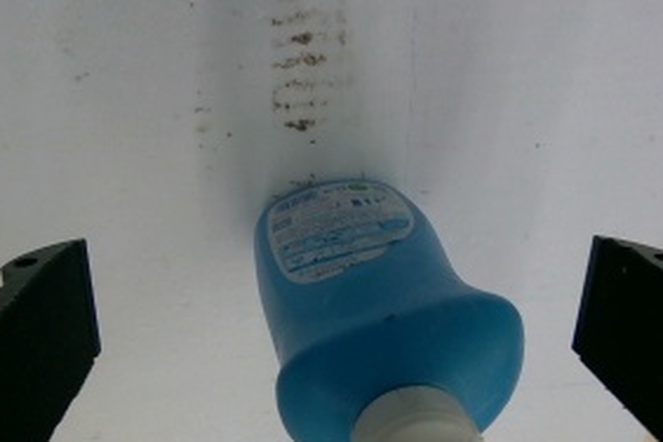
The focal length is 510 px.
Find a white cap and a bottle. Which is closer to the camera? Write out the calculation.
White cap: pixel (417, 438), depth: about 12.2 cm
Bottle: pixel (398, 342), depth: about 14.6 cm
Depths: 12.2 < 14.6
Answer: white cap
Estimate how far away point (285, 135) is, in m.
0.287
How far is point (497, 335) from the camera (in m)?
0.157
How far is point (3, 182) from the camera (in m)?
0.284
